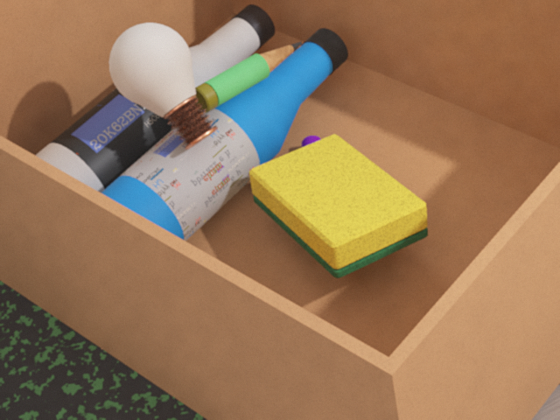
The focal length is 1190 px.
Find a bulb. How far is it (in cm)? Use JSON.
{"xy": [160, 78], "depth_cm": 72.9}
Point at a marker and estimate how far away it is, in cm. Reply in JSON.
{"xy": [241, 77], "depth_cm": 77.8}
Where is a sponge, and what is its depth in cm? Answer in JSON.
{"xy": [339, 205], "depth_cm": 71.7}
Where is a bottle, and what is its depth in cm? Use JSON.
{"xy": [231, 150], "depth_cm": 77.1}
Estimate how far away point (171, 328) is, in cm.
63.3
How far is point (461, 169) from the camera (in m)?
0.794
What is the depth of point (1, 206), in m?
0.690
